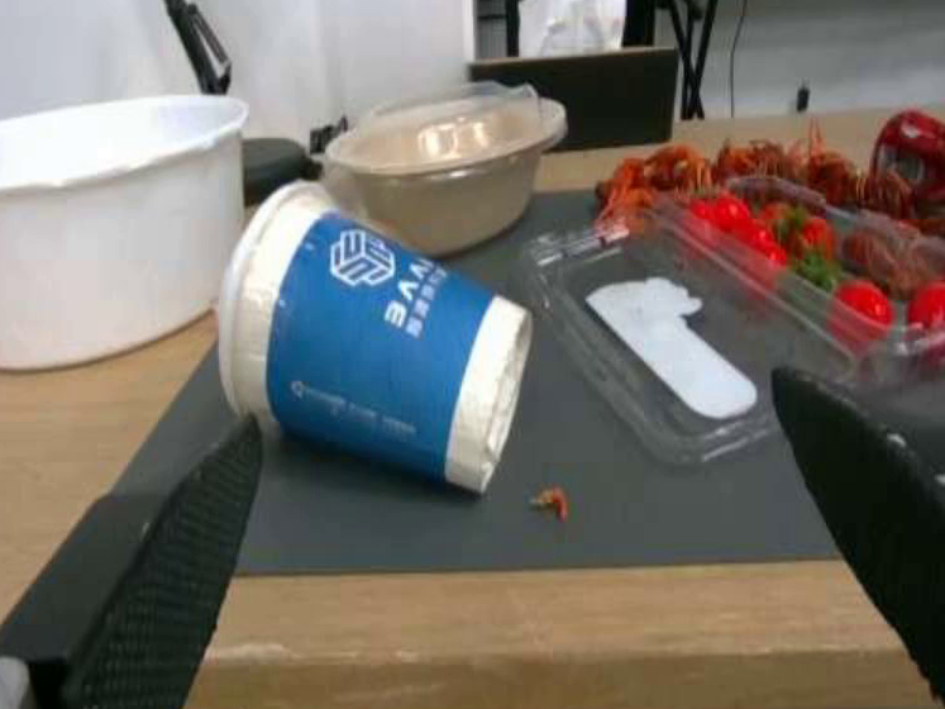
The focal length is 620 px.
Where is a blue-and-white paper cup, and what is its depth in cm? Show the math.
Pixel: (354, 342)
Edge pixels: (222, 283), (520, 376)
Apparent span = √((520 − 222)² + (376 − 283)²) = 312 px
True span ≈ 13.1 cm
Depth = focal length × true span / apparent span = 620 × 13.1 / 312 = 26.0 cm
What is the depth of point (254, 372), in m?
0.26
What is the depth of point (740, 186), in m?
0.45
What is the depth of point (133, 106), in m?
0.51
